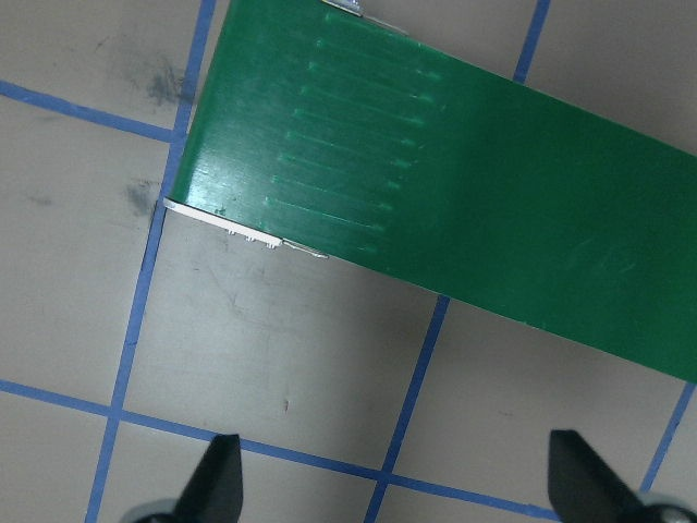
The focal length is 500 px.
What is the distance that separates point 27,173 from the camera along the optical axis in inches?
15.35

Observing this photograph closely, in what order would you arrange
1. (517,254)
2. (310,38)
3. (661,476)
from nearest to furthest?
(310,38) → (517,254) → (661,476)

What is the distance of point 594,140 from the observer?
0.339 metres

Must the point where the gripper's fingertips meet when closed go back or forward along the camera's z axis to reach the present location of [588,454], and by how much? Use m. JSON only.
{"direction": "back", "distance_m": 0.033}

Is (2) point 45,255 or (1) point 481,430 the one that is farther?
(1) point 481,430

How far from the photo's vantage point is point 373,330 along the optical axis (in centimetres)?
42.7

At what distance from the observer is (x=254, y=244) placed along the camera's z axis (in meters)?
0.409

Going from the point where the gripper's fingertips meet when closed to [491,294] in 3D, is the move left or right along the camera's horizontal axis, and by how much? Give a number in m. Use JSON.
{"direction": "right", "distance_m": 0.084}

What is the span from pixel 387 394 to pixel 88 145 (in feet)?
1.035

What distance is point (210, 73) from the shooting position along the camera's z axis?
0.319 metres

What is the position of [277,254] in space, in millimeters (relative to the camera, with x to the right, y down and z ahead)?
(-62, -5, 411)

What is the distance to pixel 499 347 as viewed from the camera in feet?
1.430

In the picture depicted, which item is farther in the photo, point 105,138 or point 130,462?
point 130,462

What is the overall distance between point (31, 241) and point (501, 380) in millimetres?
407

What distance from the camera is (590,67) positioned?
397mm

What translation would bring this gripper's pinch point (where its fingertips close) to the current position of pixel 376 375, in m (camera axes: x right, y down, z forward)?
(0.008, 0.041, 0.274)

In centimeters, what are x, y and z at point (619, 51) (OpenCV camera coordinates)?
(21.0, -16.5, 39.6)

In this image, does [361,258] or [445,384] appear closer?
[361,258]

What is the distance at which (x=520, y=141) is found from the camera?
336mm

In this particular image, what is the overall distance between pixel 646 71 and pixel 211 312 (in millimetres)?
401

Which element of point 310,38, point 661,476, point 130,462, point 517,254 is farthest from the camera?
point 661,476

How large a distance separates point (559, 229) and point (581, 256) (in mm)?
26

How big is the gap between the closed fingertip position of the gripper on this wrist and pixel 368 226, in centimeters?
19.5

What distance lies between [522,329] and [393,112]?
0.223m

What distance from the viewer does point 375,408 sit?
1.444ft

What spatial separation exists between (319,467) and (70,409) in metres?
0.219

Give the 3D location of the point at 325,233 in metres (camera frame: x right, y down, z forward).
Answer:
(-0.019, -0.018, 0.336)
